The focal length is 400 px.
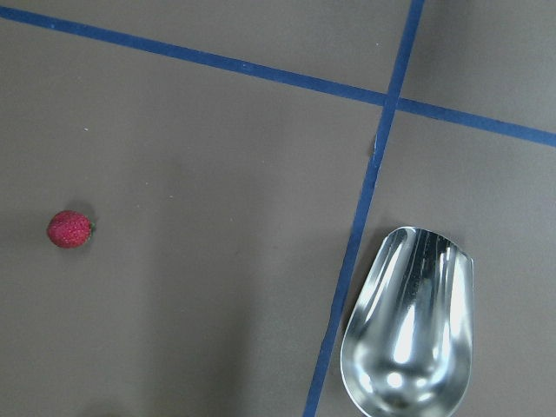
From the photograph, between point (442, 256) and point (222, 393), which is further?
point (222, 393)

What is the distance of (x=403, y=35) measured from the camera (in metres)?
0.320

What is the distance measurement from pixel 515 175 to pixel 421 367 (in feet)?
0.559

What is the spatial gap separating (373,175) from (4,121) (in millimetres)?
314

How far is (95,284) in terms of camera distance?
344mm

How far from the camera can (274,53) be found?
32.5 cm

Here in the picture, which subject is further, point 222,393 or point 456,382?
point 222,393

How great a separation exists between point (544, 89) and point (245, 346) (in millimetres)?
321

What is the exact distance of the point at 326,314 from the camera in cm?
33.7

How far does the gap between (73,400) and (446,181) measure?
1.215 feet

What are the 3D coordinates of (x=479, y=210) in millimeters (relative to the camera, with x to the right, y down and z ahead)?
(163, 3, 327)

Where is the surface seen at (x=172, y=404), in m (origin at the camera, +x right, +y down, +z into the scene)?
(-0.092, 0.171, 0.348)

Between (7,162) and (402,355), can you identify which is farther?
(7,162)

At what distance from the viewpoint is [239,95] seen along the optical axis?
12.94 inches

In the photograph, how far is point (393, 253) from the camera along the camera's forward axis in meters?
0.320

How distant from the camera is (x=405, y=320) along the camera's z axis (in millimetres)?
315

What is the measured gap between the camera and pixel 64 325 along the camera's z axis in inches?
13.69

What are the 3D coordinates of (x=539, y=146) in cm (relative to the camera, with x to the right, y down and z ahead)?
(20.9, -4.9, 32.1)

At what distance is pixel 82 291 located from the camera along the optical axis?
34.5 centimetres

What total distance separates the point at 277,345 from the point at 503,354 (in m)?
0.189

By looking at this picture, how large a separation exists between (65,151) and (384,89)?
0.269 metres
